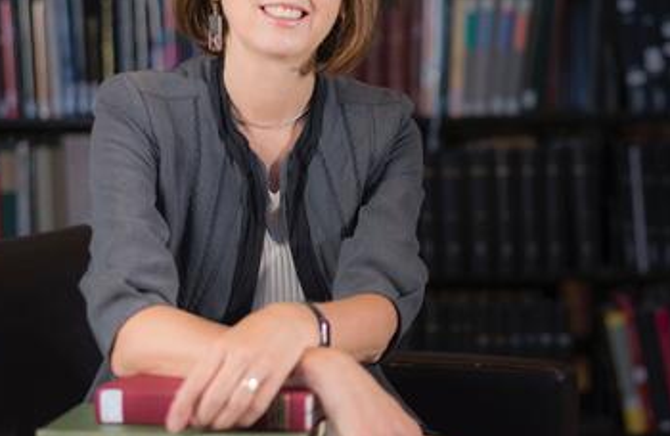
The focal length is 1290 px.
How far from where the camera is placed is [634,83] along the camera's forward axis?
10.2 ft

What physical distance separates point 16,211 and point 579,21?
4.82 feet

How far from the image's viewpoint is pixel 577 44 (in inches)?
126

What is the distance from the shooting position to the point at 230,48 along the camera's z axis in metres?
1.62

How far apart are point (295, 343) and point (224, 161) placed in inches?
15.1

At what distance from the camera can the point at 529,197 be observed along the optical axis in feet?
10.4

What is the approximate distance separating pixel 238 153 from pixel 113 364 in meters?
0.32

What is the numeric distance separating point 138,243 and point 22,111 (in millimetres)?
1873

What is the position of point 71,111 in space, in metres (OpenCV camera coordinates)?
(-0.64, -0.26, 3.20)

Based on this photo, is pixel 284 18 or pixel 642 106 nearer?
pixel 284 18

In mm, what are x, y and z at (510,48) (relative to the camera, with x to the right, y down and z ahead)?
(428, -415, 3137)

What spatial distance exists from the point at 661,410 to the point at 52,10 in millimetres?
1782

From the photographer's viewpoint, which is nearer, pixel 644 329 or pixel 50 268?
pixel 50 268

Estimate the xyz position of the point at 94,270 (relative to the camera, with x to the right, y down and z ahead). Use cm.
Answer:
(-26, 6, 145)

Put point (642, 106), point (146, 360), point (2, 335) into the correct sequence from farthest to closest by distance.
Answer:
point (642, 106) → point (2, 335) → point (146, 360)

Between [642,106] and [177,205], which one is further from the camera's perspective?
[642,106]

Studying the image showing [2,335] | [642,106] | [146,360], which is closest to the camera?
[146,360]

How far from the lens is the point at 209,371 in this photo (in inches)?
44.1

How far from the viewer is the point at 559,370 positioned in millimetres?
1784

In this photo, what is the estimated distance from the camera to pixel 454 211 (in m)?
3.17

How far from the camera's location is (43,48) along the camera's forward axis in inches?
125

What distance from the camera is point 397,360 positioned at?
6.09ft

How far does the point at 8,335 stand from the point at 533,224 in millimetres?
1808
